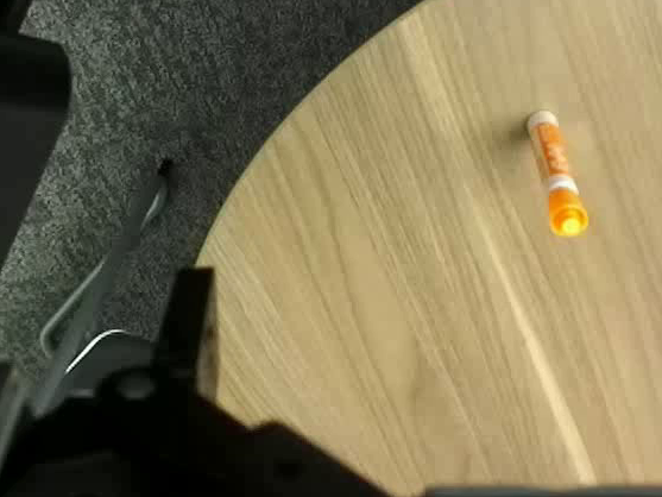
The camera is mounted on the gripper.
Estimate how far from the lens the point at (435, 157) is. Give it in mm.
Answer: Approximately 583mm.
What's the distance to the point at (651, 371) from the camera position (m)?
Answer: I'd say 0.662m.
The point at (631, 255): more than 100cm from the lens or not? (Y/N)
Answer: N
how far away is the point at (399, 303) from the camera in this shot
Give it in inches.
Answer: Roughly 25.7in from the viewpoint.
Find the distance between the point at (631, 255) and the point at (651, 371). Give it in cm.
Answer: Best guess: 10.8cm.
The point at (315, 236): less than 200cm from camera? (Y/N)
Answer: Y
